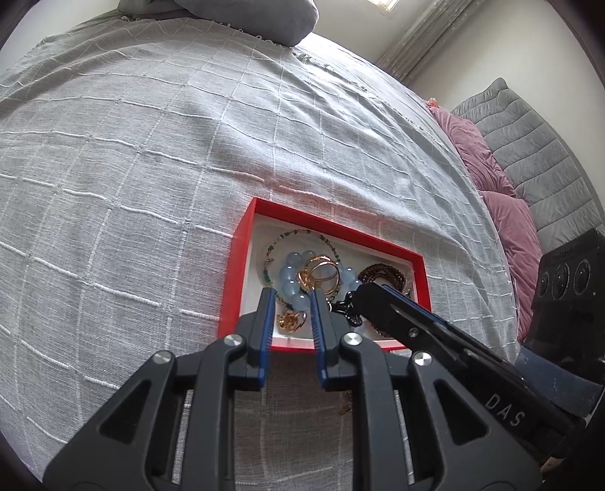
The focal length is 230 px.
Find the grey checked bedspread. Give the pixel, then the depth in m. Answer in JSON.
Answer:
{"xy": [151, 170], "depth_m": 0.182}

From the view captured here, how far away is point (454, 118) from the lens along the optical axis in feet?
3.308

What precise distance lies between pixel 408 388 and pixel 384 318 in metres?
0.043

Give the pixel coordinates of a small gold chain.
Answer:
(346, 406)

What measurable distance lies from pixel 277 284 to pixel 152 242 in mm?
102

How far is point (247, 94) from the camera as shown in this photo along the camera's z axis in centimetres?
29.7

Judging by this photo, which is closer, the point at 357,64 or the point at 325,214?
the point at 325,214

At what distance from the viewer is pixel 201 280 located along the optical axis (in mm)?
164

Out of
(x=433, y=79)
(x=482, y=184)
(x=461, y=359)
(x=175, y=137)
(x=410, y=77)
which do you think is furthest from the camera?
(x=410, y=77)

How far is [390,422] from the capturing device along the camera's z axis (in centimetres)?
4.1

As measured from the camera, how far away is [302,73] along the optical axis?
43.1 centimetres

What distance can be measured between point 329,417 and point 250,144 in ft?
0.916

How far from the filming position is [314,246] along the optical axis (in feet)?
0.557

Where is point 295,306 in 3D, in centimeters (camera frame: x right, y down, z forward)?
(0.2, 4.4, 14.3)

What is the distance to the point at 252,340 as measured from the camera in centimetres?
7.9

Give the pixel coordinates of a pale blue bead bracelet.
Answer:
[289,278]

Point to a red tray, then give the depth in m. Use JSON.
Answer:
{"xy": [242, 261], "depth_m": 0.128}

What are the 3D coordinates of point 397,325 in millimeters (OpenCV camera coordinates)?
(48, 40, 94)

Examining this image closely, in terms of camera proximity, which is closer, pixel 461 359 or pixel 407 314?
pixel 461 359

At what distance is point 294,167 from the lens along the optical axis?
0.819 ft

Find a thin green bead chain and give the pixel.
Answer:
(293,232)

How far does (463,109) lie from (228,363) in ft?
6.186
